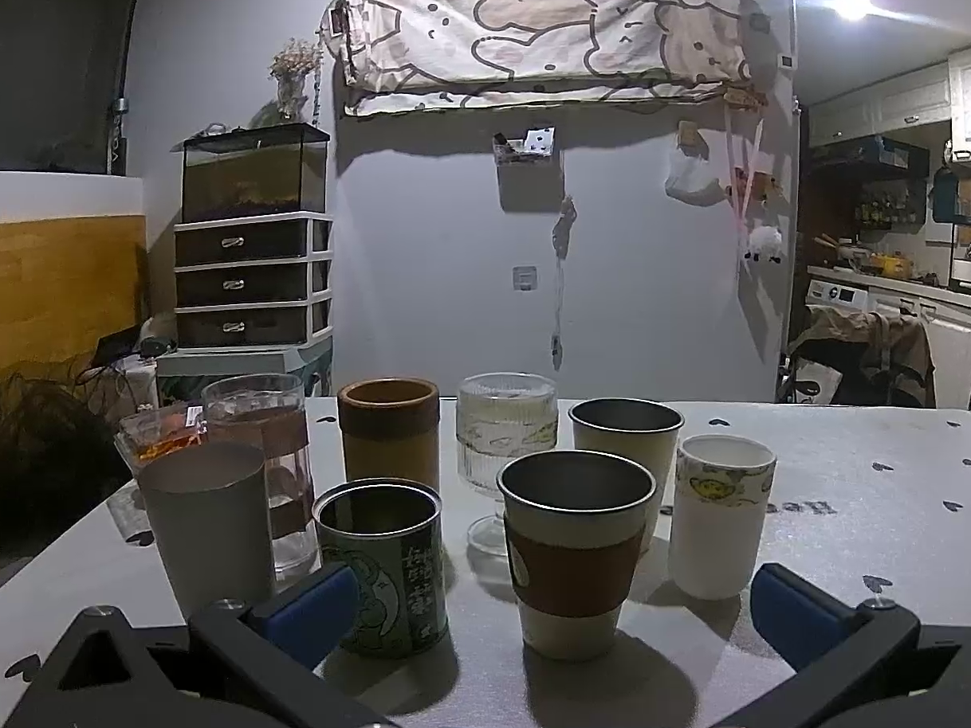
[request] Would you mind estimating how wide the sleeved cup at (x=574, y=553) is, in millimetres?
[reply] 71 mm
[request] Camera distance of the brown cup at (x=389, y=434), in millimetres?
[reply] 392 mm
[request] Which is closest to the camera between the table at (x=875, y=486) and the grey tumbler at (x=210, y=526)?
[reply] the grey tumbler
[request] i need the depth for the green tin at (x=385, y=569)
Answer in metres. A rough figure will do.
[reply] 0.30 m
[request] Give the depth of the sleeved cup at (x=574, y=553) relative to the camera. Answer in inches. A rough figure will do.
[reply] 12 in
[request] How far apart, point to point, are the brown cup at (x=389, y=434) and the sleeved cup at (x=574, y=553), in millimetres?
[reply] 166 mm
